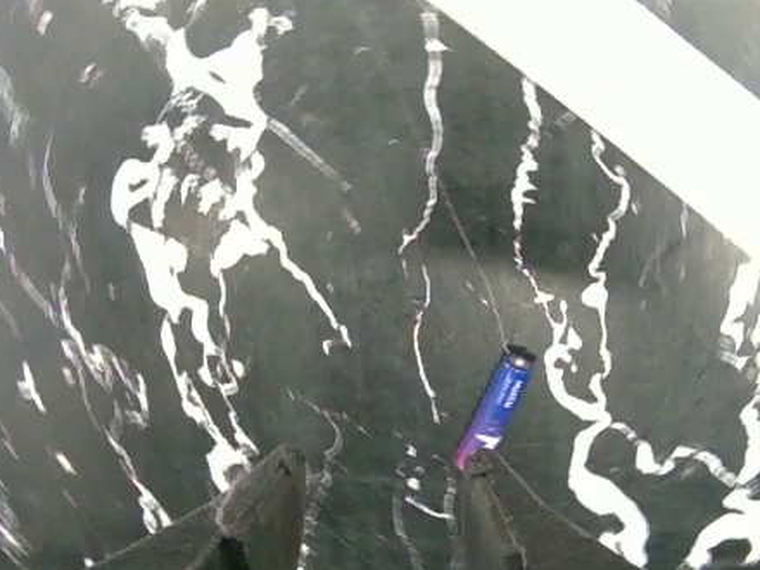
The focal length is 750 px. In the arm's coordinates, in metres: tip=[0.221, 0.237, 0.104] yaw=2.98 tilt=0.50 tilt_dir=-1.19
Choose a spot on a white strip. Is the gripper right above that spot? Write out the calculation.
White strip: pixel (541, 6)
Where the gripper would land: (470, 306)
Error right in the picture: about 0.017 m
Error up in the picture: about 0.083 m
Picture right, in the arm's axes = (cos(yaw), sin(yaw)) = (cos(2.98), sin(2.98)) = (-0.987, 0.161)
Picture up, in the arm's axes = (-sin(yaw), cos(yaw)) = (-0.161, -0.987)
Move = error right * picture right + error up * picture up = 0.017 * (-0.987, 0.161) + 0.083 * (-0.161, -0.987) = (-0.030, -0.079) m
Target = tip + move = (0.221, 0.237) + (-0.030, -0.079) = (0.191, 0.158) m
Distance to move = sqrt((-0.030)^2 + (-0.079)^2) = 0.085 m
Lined up (within 0.02 m)? 0.085 >= 0.02, so no
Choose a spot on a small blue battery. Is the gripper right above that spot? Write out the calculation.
Small blue battery: pixel (515, 365)
Where the gripper would land: (470, 306)
Error right in the picture: about 0.015 m
Error up in the picture: about -0.018 m
Picture right, in the arm's axes = (cos(yaw), sin(yaw)) = (cos(2.98), sin(2.98)) = (-0.987, 0.161)
Picture up, in the arm's axes = (-sin(yaw), cos(yaw)) = (-0.161, -0.987)
Move = error right * picture right + error up * picture up = 0.015 * (-0.987, 0.161) + (-0.018) * (-0.161, -0.987) = (-0.012, 0.020) m
Target = tip + move = (0.221, 0.237) + (-0.012, 0.020) = (0.209, 0.257) m
Distance to move = sqrt((-0.012)^2 + 0.020^2) = 0.023 m
Lined up (within 0.02 m)? 0.023 >= 0.02, so no
